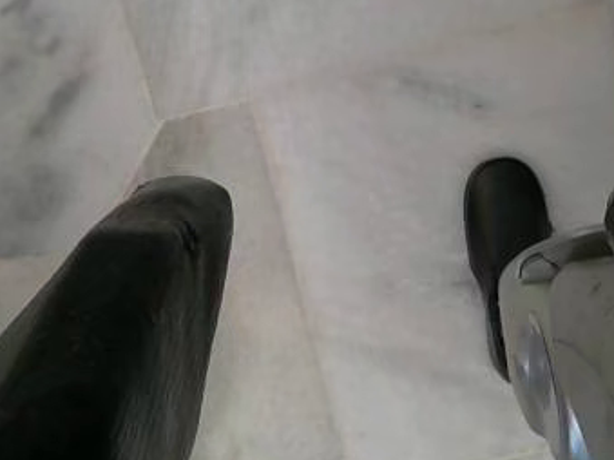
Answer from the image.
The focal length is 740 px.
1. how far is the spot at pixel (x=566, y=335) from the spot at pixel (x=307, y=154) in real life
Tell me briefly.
Estimated: 39.8 centimetres.
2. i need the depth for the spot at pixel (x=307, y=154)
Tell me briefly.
Looks like 63.6 centimetres.
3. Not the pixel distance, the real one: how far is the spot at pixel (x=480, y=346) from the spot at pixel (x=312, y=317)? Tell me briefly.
Somewhere around 14.9 centimetres.
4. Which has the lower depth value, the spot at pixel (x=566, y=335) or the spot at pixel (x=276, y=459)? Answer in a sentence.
It looks like the spot at pixel (x=566, y=335) is nearer.
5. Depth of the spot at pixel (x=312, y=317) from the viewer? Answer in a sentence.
Its depth is about 65.5 centimetres.
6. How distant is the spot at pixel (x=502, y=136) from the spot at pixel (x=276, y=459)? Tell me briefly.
Close to 35.0 centimetres.
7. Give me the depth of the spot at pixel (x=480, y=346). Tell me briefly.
Around 63.4 centimetres.
